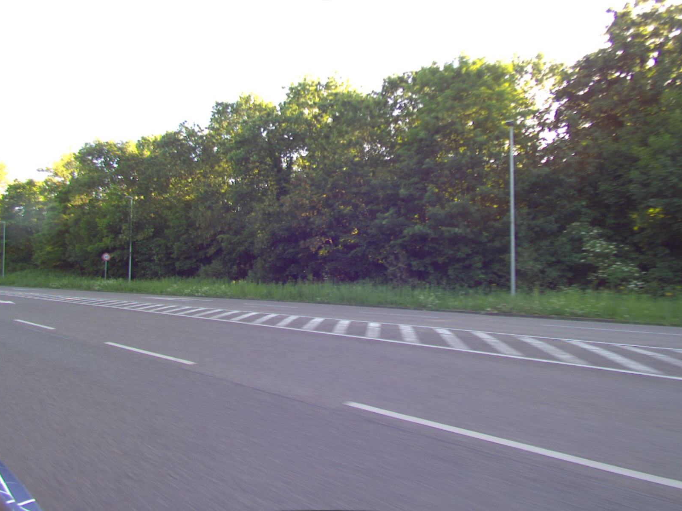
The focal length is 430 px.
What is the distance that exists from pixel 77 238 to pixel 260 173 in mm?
25903

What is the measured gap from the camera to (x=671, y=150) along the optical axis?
18268mm

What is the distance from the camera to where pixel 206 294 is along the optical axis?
85.1 ft

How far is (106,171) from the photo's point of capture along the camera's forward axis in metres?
45.0

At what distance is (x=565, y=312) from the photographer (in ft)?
49.4

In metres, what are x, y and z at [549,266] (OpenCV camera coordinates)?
(10.44, 0.52, 21.65)

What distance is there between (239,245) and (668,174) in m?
28.2

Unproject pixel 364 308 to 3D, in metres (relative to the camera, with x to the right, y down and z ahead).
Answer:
(1.07, 2.34, 19.34)

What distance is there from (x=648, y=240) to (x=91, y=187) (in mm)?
47016

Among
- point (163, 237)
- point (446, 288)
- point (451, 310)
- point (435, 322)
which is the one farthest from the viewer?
point (163, 237)

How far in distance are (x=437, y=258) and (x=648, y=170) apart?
11.2 meters

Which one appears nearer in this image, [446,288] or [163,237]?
[446,288]

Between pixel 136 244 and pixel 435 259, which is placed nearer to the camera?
pixel 435 259

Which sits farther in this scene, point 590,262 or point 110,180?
point 110,180

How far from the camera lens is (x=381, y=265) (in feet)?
89.4

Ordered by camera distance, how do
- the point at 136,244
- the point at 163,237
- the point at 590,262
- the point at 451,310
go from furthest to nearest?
1. the point at 163,237
2. the point at 136,244
3. the point at 590,262
4. the point at 451,310

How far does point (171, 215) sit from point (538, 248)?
34.1m

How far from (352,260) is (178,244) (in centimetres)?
2007

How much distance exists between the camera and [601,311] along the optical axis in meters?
14.6

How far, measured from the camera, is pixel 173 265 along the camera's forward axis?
131ft

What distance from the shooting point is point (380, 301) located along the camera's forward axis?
63.6 ft

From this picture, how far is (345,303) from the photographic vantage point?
2009cm

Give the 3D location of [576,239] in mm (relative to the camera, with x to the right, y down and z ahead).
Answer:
(11575, -795, 21275)
